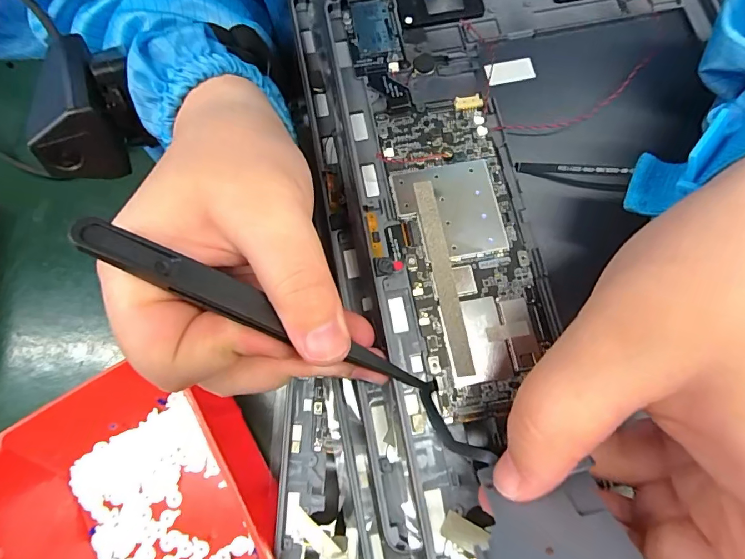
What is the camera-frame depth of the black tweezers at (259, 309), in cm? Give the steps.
Opposite edges: (70, 229), (437, 387)
True size parallel to the image plane ≈ 12.4 cm
Size in pixels = sqrt((437 - 70)^2 + (387 - 229)^2) = 400 px
Focal length ≈ 430 px
Distance = focal length * true size / size in pixels = 430 * 12.4 / 400 = 13.3 cm
